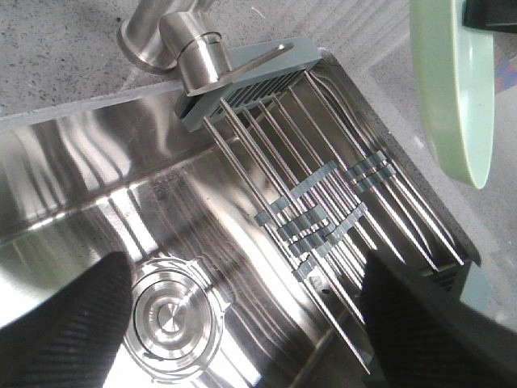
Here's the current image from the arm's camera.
To center on the brushed metal tap at [167, 34], the arm must translate left.
Measured in the wrist cam image, the brushed metal tap at [167, 34]'s vertical distance from the end effector's aim line is 6.3 cm up.
Along the tool axis, the brushed metal tap at [167, 34] sits beyond the tool tip by 20.9 cm.
